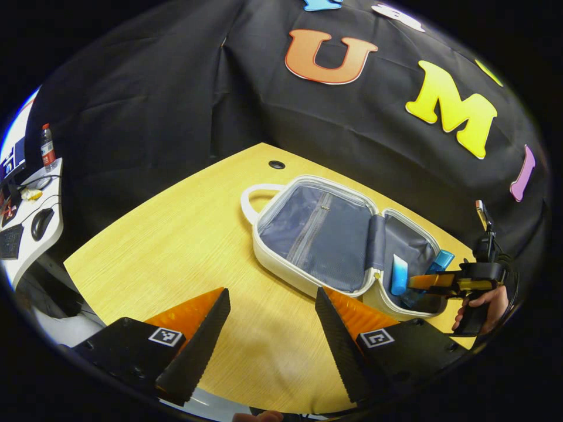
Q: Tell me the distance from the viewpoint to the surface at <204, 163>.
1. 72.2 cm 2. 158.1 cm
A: 1
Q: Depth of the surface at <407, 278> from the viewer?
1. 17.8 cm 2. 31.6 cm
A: 2
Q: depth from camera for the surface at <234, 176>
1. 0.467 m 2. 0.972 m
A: 1
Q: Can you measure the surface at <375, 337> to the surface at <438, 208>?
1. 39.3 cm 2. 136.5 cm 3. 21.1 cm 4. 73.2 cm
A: 4
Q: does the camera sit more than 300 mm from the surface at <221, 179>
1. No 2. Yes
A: 2
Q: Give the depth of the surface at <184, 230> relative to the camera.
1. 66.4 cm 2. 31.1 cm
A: 2
